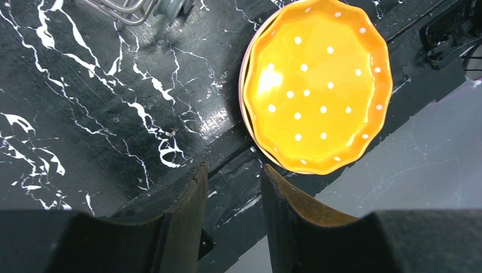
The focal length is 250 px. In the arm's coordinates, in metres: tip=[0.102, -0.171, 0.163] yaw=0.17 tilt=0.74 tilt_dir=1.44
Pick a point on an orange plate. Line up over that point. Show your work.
Orange plate: pixel (316, 88)
Going straight down, the gripper lands at: (201, 131)
Offset right in the picture ≈ 0.133 m
Offset up in the picture ≈ 0.050 m
Picture right, in the arm's axes = (cos(yaw), sin(yaw)) = (cos(0.17), sin(0.17)) = (0.986, 0.169)
Picture up, in the arm's axes = (-sin(yaw), cos(yaw)) = (-0.169, 0.986)
Move = offset right × picture right + offset up × picture up = 0.133 × (0.986, 0.169) + 0.050 × (-0.169, 0.986) = (0.123, 0.072) m
Target = tip + move = (0.102, -0.171) + (0.123, 0.072) = (0.225, -0.099) m
Distance to move = √(0.123² + 0.072²) = 0.143 m
Already lined up (within 0.02 m)? 0.143 ≥ 0.02, so no
